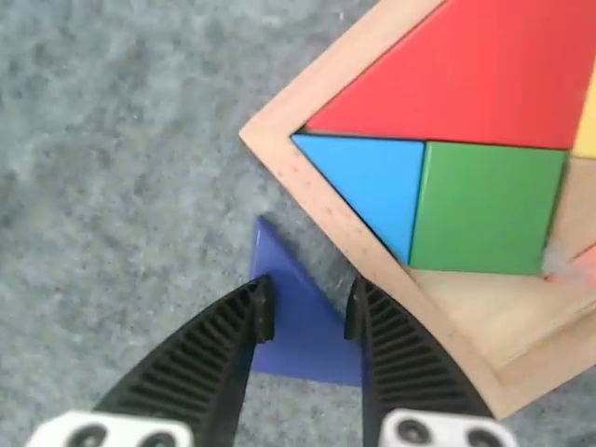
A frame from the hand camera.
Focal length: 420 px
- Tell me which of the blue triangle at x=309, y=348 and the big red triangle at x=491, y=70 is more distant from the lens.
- the blue triangle
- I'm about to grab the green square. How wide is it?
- about 3.7 cm
